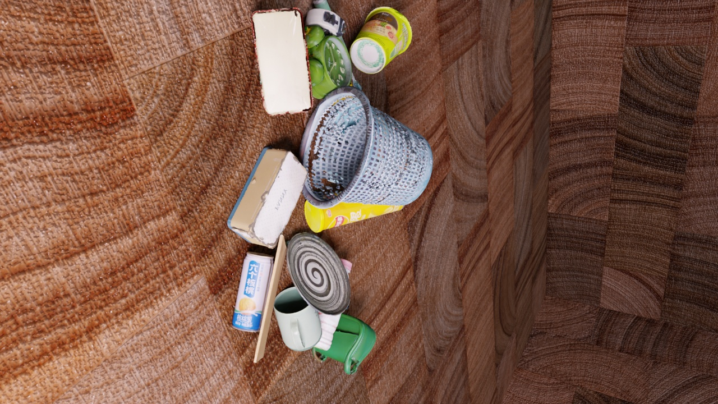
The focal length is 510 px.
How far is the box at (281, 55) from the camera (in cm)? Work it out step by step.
Edge pixels: (276, 9), (287, 113)
Real size ≈ 17.4 cm
Apparent size = √((287 − 276)² + (113 − 9)²) = 105 px
Distance = focal length × real size / apparent size = 510 × 17.4 / 105 = 84.5 cm
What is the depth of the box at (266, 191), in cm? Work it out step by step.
Edge pixels: (291, 152), (246, 241)
Real size ≈ 17.8 cm
Apparent size = √((291 − 246)² + (241 − 152)²) = 100 px
Distance = focal length × real size / apparent size = 510 × 17.8 / 100 = 90.8 cm
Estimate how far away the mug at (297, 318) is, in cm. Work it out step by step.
Edge pixels: (289, 287), (308, 349)
Real size ≈ 12.8 cm
Apparent size = √((308 − 289)² + (349 − 287)²) = 65 px
Distance = focal length × real size / apparent size = 510 × 12.8 / 65 = 100.4 cm
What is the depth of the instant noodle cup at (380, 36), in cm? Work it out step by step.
Edge pixels: (397, 10), (363, 72)
Real size ≈ 14.9 cm
Apparent size = √((397 − 363)² + (72 − 10)²) = 71 px
Distance = focal length × real size / apparent size = 510 × 14.9 / 71 = 107.0 cm
